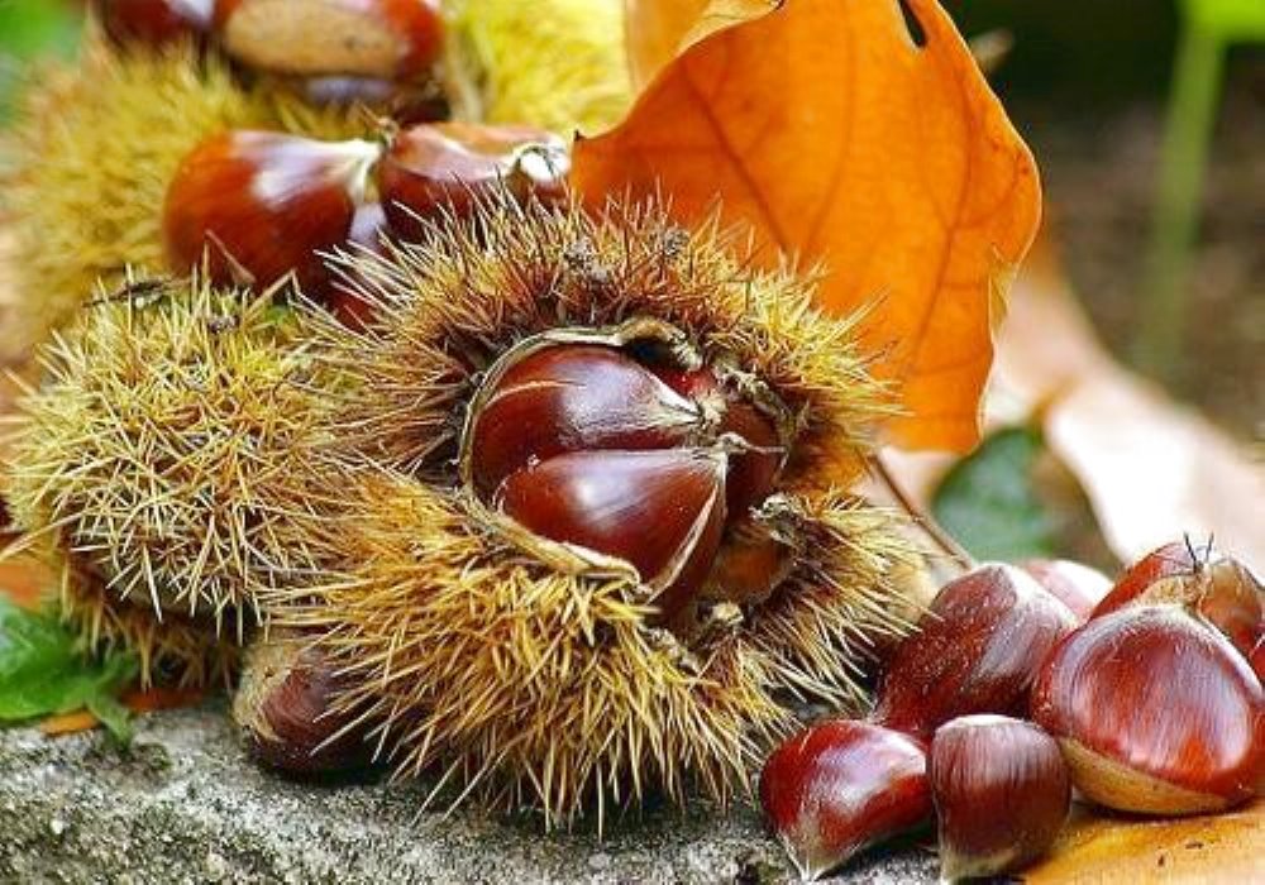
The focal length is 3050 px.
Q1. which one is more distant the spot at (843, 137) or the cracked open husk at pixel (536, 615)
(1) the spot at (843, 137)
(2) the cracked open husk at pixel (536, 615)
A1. (1)

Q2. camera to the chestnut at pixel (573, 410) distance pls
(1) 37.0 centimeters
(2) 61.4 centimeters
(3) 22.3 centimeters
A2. (1)

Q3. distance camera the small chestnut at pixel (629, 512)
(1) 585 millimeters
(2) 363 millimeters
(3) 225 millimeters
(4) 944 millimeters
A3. (2)

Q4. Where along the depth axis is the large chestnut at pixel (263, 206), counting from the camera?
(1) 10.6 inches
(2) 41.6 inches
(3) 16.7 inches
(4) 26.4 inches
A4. (3)

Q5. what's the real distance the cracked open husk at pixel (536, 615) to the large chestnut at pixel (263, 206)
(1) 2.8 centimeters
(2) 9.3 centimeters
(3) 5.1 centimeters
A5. (2)

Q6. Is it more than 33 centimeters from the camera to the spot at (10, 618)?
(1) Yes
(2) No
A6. (1)

